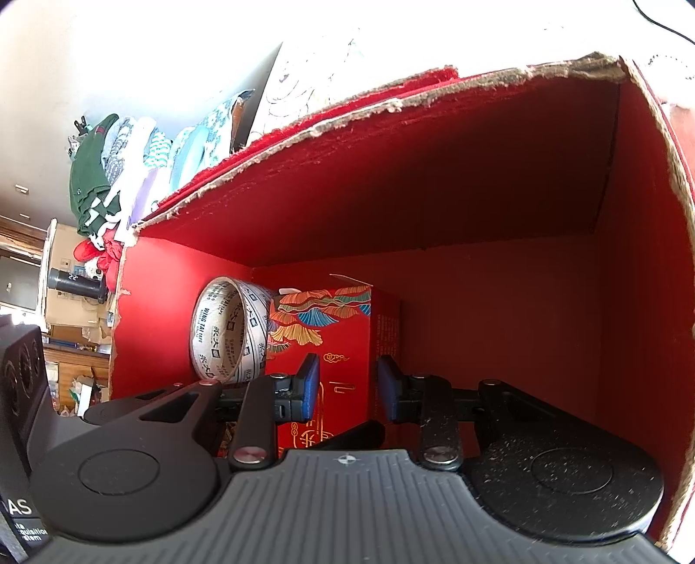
**Question:** Is the spot at pixel (397, 238) more remote from the camera than the spot at pixel (355, 191)?
**Answer:** yes

**Question:** Estimate how far from the lens the spot at pixel (266, 281) is. Use centimeters.
**Answer:** 29.7 cm

**Question:** depth from camera for the spot at pixel (608, 275)
Use centimeters.
**Answer:** 12.2 cm

